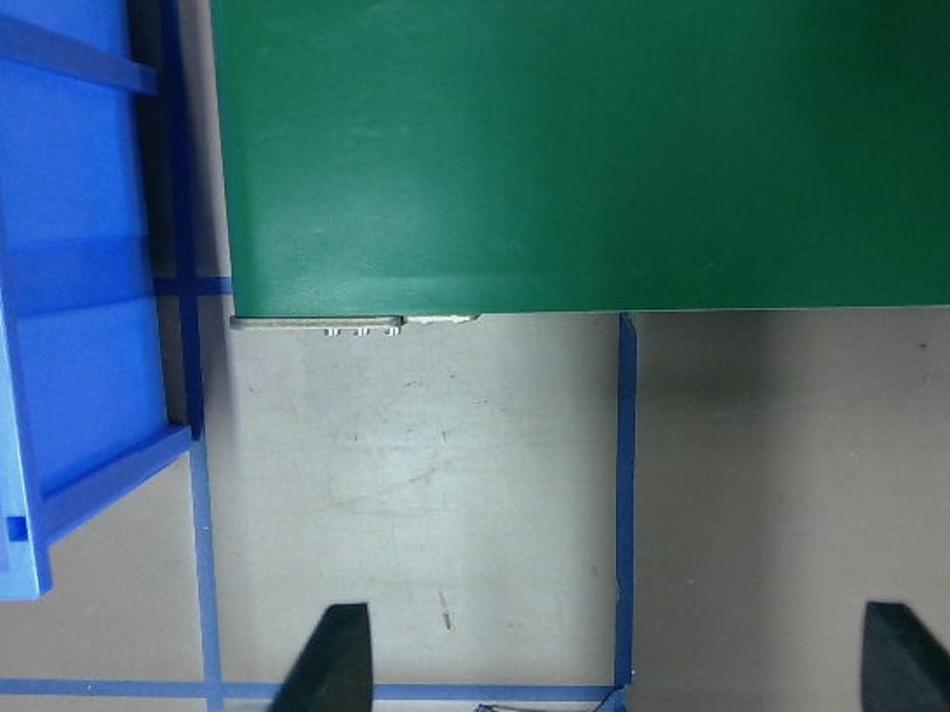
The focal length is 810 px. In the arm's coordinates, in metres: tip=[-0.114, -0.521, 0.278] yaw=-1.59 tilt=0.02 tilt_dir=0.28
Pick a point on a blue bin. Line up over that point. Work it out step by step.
Blue bin: at (87, 434)
Where the gripper would land: (590, 383)
Offset right in the image ≈ -0.231 m
Offset up in the image ≈ -0.006 m
Image right, in the arm's axes = (cos(yaw), sin(yaw)) = (cos(-1.59), sin(-1.59)) = (-0.019, -1.000)
Image up, in the arm's axes = (-sin(yaw), cos(yaw)) = (1.000, -0.019)
Move = offset right * image right + offset up * image up = -0.231 * (-0.019, -1.000) + (-0.006) * (1.000, -0.019) = (-0.002, 0.231) m
Goal = tip + move = (-0.114, -0.521) + (-0.002, 0.231) = (-0.116, -0.290) m
Length of the move = sqrt((-0.002)^2 + 0.231^2) = 0.231 m
Lined up before the move (within 0.02 m)? 0.231 >= 0.02, so no
